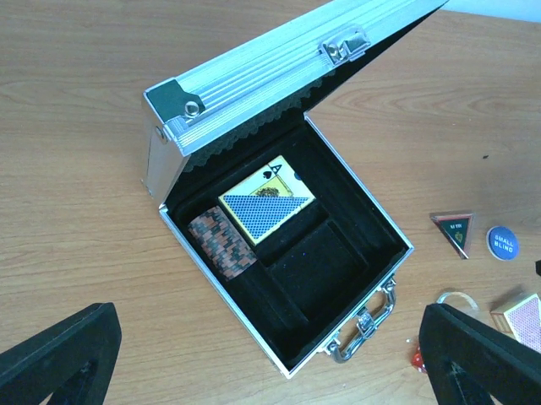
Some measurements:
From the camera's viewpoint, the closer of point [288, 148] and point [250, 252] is point [250, 252].
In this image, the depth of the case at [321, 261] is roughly 36.8 cm.
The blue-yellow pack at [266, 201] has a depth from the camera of 36.5 cm.
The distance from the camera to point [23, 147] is 34.2 cm.
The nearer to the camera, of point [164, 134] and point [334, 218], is point [164, 134].
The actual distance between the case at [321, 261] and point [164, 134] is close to 26.7 cm.
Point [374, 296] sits 38.9 cm from the camera.
